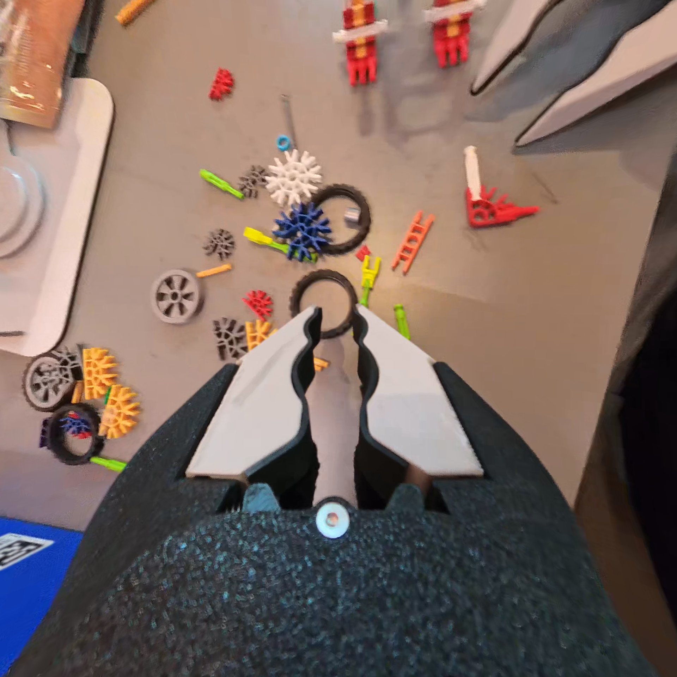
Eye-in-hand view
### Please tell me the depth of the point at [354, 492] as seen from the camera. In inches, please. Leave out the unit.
6.9

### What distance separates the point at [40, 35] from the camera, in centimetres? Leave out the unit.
22.3

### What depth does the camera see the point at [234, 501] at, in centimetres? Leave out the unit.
6.0

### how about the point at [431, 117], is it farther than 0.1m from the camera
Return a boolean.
True

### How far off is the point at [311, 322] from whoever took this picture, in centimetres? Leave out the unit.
11.9

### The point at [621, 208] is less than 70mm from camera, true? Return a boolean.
False

